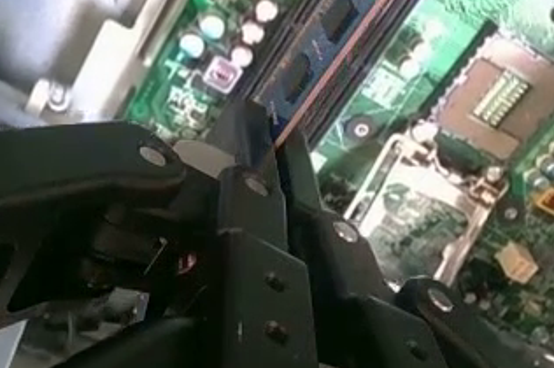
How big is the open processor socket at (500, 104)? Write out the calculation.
Real span ~ 3.9 cm
Edge pixels: (472, 144), (537, 54)
Apparent span = sqrt((537 - 472)**2 + (144 - 54)**2) = 111 px
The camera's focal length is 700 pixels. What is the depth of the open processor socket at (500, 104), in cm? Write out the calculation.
Distance from the camera = focal length * real span / apparent span = 700 * 3.9 / 111 = 24.6 cm
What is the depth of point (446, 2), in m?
0.240
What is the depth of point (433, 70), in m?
0.252
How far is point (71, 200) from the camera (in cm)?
9.4
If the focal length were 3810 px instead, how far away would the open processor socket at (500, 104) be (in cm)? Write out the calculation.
Distance from the camera = focal length * real span / apparent span = 3810 * 3.9 / 111 = 133.9 cm
